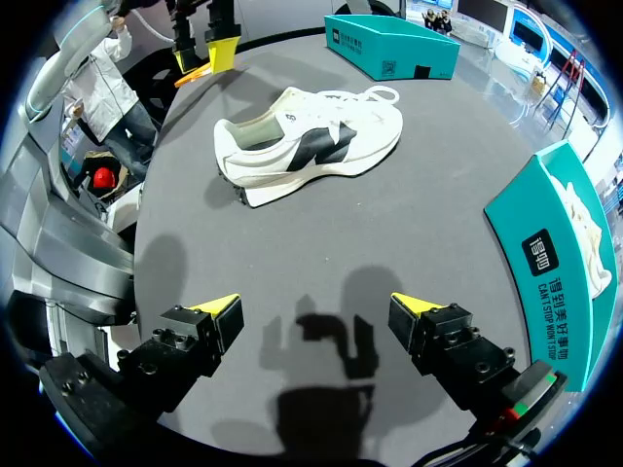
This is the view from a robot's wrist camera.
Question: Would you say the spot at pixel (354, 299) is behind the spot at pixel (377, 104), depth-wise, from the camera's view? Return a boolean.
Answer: false

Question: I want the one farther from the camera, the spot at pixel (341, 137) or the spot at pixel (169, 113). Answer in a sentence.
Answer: For the spot at pixel (341, 137) versus the spot at pixel (169, 113), the deeper object is the spot at pixel (169, 113).

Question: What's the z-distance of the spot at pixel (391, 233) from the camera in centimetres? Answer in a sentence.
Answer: The spot at pixel (391, 233) is at a depth of 25.6 centimetres.

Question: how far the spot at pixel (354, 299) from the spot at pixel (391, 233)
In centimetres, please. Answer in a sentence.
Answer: A string stretched from the spot at pixel (354, 299) to the spot at pixel (391, 233) would measure 9.7 centimetres.

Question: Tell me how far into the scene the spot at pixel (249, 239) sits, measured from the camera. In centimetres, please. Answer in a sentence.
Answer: From where the picture was taken, the spot at pixel (249, 239) is about 27.3 centimetres away.

